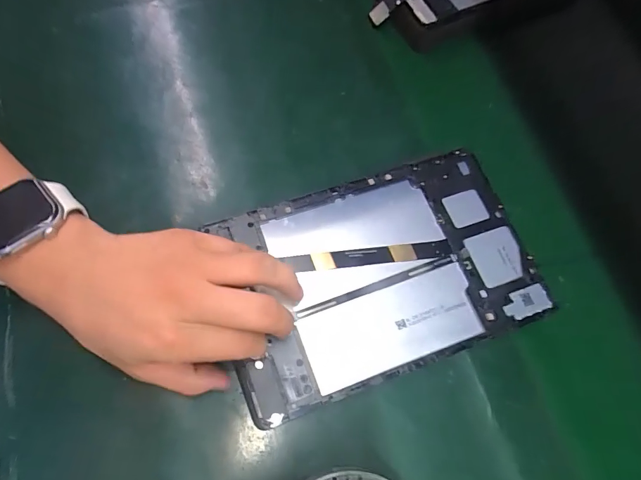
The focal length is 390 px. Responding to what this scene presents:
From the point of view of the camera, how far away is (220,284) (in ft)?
0.741

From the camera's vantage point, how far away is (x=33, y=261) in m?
0.210

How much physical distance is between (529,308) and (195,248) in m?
0.253

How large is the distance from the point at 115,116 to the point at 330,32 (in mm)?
253

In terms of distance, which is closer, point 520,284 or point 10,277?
point 10,277

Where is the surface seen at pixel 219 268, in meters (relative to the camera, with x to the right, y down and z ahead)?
(-0.060, 0.017, 0.225)

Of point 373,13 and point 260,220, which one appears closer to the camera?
point 260,220

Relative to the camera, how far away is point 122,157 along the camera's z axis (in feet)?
1.082

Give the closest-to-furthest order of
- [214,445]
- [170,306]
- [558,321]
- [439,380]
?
1. [170,306]
2. [214,445]
3. [439,380]
4. [558,321]

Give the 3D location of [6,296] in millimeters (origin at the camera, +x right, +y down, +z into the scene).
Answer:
(-232, 41, 266)

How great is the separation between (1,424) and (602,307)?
841 mm

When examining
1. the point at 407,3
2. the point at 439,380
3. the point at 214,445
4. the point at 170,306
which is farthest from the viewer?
the point at 407,3

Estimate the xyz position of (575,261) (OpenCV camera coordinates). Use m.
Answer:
(0.421, 0.036, 0.707)

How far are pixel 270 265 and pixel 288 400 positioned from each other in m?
0.098

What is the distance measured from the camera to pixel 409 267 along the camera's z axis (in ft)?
1.021

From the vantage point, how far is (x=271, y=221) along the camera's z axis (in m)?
0.302

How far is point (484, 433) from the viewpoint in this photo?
30.7 cm

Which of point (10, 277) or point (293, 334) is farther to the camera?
point (293, 334)

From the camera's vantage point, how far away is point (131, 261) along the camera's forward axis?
223mm

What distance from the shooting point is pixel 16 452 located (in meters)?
0.238

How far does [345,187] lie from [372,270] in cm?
7.1

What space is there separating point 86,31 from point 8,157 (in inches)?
6.74

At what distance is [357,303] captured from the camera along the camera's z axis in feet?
0.974
